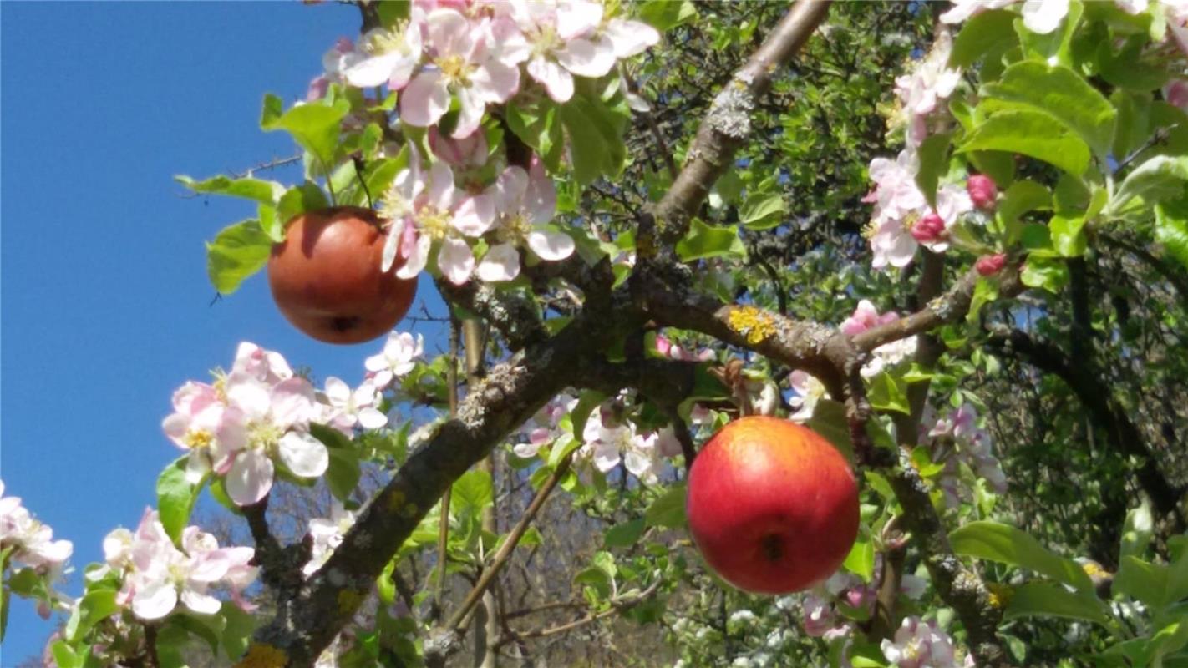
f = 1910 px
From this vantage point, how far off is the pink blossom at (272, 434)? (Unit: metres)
roughly 0.814 metres
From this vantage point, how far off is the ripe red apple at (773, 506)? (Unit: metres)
roughly 0.751 metres
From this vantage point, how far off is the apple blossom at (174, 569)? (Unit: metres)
roughly 0.891 metres
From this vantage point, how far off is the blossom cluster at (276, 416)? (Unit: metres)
roughly 0.818 metres
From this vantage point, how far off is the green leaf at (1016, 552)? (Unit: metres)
roughly 0.823 metres
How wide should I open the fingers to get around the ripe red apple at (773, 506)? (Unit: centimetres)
roughly 7.2 centimetres
